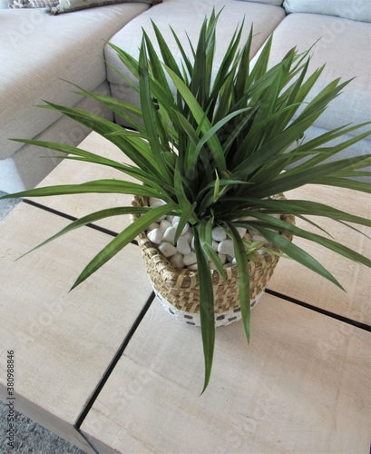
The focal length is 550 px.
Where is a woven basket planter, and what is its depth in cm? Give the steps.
Location: (188, 281)
Endpoints: (148, 273), (262, 291)
Size in the image = sqrt((262 - 148)^2 + (291 - 273)^2) = 115 px
Physical size ≈ 16.2 cm
Depth = focal length * physical size / size in the image = 550 * 16.2 / 115 = 77.5 cm
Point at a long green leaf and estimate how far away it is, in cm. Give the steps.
Location: (206, 305)
Endpoints: (199, 225), (202, 392)
Size in the image = sqrt((202 - 199)^2 + (392 - 225)^2) = 167 px
Physical size ≈ 20.7 cm
Depth = focal length * physical size / size in the image = 550 * 20.7 / 167 = 68.2 cm
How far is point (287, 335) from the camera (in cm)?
86.9
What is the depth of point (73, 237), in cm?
99.9
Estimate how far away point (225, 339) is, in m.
0.86
